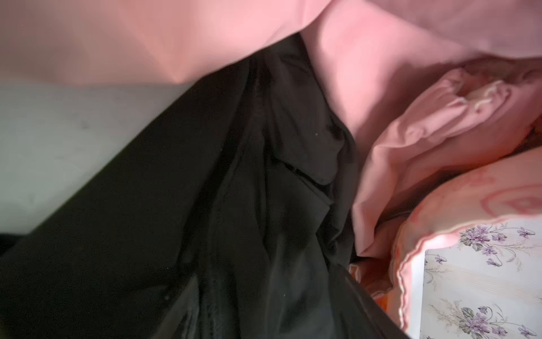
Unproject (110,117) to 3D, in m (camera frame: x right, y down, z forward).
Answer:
(-0.064, -0.019, 0.078)

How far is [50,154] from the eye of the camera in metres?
0.068

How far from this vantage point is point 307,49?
101mm

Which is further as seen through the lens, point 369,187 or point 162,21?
point 369,187

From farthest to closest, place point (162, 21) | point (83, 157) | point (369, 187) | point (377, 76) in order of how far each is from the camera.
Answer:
point (369, 187) → point (377, 76) → point (83, 157) → point (162, 21)

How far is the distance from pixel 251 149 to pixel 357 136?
7.0 centimetres

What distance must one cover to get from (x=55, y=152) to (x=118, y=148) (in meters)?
0.018

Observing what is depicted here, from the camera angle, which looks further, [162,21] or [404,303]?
[404,303]

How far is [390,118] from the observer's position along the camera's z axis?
107 millimetres

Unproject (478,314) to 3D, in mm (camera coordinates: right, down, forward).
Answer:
(548, 358, 494)

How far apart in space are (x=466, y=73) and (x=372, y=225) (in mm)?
94

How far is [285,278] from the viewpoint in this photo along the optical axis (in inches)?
4.12

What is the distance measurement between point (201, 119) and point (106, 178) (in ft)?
0.137

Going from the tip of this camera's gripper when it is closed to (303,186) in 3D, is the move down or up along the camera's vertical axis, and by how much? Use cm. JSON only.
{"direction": "up", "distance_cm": 4.1}

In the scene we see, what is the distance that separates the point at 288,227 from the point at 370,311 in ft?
0.150

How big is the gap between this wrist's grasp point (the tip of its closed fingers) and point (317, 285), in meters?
0.041

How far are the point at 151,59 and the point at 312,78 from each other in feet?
0.262

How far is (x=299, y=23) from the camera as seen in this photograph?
0.076 m

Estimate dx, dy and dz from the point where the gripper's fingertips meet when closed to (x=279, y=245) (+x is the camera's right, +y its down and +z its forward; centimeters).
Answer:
(0.7, -1.3, 0.4)

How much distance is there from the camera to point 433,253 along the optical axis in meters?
0.574

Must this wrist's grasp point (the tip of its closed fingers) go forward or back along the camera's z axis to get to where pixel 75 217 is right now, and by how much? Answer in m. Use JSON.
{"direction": "back", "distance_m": 0.025}

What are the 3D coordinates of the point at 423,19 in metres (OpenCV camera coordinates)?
(0.057, -0.050, 0.069)

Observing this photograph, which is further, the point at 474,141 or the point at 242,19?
the point at 474,141

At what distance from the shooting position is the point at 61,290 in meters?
0.066

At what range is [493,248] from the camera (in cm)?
49.4

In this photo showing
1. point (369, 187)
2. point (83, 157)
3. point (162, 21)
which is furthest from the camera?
point (369, 187)

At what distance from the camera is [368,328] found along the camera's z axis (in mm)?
61
